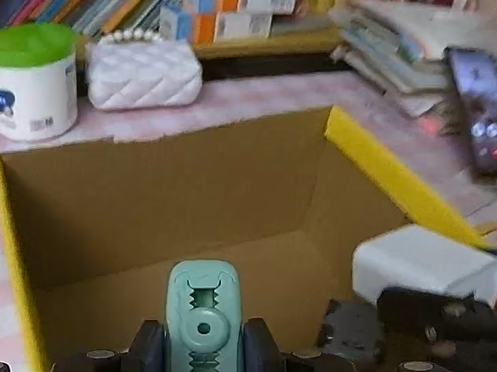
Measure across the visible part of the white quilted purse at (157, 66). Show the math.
Actual size ≈ 12.6 cm
Endpoints: (85, 73), (199, 63)
Size in the image = √((199 − 85)² + (73 − 63)²) = 114 px
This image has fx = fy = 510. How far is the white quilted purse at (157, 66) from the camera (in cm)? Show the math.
Distance = focal length × actual size ÷ size in the image = 510 × 12.6 ÷ 114 = 56.4 cm
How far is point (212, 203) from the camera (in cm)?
37.1
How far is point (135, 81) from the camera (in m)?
0.532
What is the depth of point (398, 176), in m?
0.311
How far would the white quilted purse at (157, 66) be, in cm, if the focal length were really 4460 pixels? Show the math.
Distance = focal length × actual size ÷ size in the image = 4460 × 12.6 ÷ 114 = 492.9 cm
